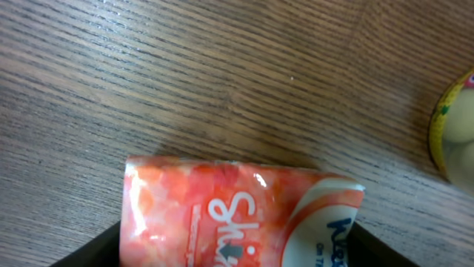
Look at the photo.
The sideways and vertical offset from the gripper's axis to the packet @ (x=216, y=213) is 5 mm left and 22 mm up.
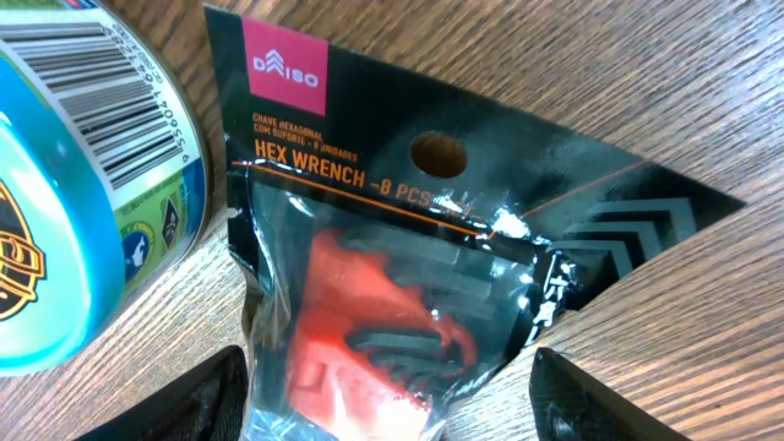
The sideways and vertical offset from the gripper's axis to the teal-lidded can is 44 mm left and 51 mm up.
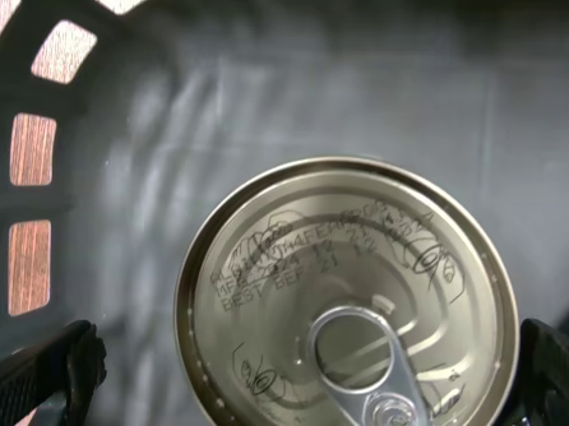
The sideways and vertical offset from the gripper's axis to the metal can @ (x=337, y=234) is 7 mm right and 24 mm up.
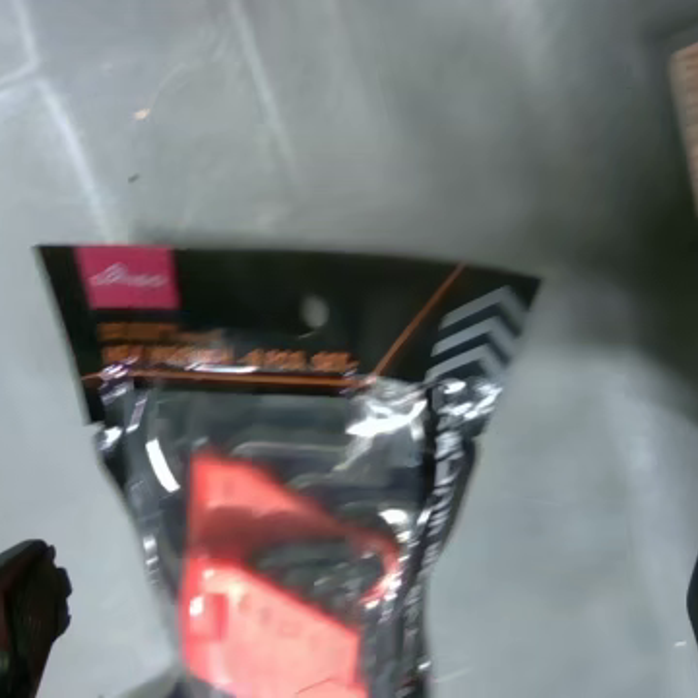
The sideways and vertical offset from the gripper's axis to the packet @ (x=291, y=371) is 15 mm left and 19 mm up.
